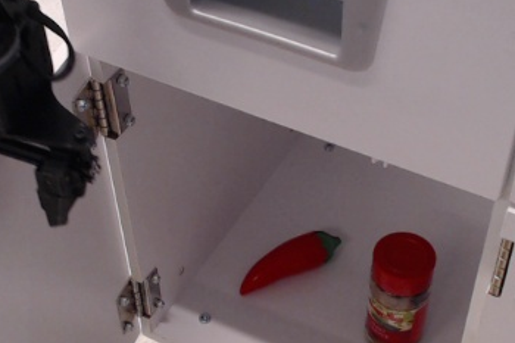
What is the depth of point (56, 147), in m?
0.425
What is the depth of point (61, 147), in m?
0.414
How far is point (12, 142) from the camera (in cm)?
43.6
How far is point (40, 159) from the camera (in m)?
0.434
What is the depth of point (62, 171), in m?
0.422
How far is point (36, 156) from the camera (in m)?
0.433
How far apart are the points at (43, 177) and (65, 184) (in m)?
0.011
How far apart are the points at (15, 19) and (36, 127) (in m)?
0.061
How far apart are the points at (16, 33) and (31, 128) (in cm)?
4.8
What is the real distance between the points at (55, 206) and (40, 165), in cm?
2.7
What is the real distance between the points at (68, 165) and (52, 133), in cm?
1.8
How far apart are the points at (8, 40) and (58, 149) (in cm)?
6.0
